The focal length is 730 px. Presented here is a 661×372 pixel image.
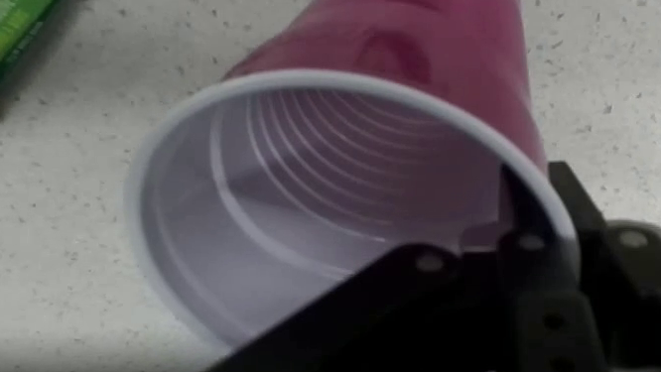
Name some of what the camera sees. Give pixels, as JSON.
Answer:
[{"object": "cup", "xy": [452, 2]}]

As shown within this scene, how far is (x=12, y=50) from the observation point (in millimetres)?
264

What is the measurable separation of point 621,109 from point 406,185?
0.124 metres

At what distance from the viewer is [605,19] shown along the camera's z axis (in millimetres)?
249

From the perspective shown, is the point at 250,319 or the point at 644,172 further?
the point at 644,172

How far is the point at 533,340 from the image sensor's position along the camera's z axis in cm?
9.3

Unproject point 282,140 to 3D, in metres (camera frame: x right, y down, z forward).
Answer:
(-0.012, -0.011, 0.182)

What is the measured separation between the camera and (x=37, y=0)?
0.249 m

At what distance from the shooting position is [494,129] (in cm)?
11.1

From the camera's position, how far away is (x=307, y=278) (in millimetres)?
176

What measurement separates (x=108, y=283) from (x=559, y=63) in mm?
231

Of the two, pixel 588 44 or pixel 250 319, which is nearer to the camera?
pixel 250 319

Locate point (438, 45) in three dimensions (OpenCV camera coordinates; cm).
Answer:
(1.9, -2.5, 12.5)

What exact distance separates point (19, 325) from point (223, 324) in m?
0.264

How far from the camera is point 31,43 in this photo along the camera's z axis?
28.6 centimetres

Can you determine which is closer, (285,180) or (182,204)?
(182,204)

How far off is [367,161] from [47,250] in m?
0.211

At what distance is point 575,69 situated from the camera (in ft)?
0.862
